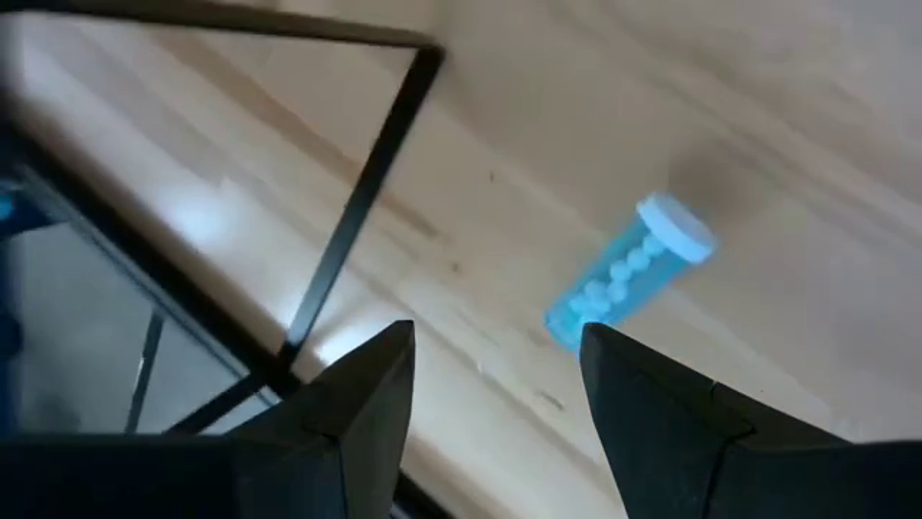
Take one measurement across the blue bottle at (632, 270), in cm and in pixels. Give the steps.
Real size ≈ 7.0 cm
Edge pixels: (561, 343), (691, 212)
Size in pixels = √((691 − 561)² + (343 − 212)²) = 185 px
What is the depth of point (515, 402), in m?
0.21
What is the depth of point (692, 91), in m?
0.14
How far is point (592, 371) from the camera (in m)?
0.10
